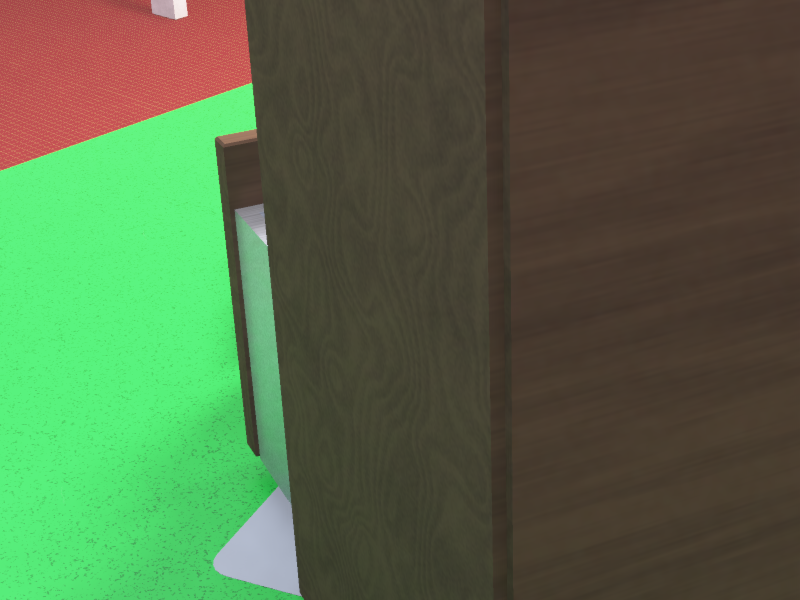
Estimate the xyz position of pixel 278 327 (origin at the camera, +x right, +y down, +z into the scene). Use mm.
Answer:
(-44, 10, 524)

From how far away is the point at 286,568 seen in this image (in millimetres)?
599

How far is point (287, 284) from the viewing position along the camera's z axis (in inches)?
19.72

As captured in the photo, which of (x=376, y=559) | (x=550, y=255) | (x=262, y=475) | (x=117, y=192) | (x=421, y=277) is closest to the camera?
(x=550, y=255)

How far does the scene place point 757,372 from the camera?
389 mm

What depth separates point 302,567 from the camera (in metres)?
0.571

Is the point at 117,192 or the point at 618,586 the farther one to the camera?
the point at 117,192

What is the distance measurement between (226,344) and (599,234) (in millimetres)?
450

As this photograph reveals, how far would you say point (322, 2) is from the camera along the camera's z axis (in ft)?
1.330

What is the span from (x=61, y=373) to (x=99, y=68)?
8.827 feet

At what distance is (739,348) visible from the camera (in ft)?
1.254

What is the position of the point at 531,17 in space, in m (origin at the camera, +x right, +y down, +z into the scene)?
(0.029, -0.062, 0.315)

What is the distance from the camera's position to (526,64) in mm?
319

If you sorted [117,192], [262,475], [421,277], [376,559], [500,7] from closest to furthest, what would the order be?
[500,7], [421,277], [376,559], [262,475], [117,192]

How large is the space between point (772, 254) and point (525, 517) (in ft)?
0.306

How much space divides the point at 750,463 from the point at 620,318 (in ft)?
0.237

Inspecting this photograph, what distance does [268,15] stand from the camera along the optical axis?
453mm

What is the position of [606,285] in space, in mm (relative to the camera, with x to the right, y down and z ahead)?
(51, -4, 355)

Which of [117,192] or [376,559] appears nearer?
[376,559]

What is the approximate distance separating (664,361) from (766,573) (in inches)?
3.60

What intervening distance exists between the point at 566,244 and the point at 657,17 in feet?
0.186

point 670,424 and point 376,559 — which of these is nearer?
point 670,424

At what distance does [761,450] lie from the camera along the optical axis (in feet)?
1.319
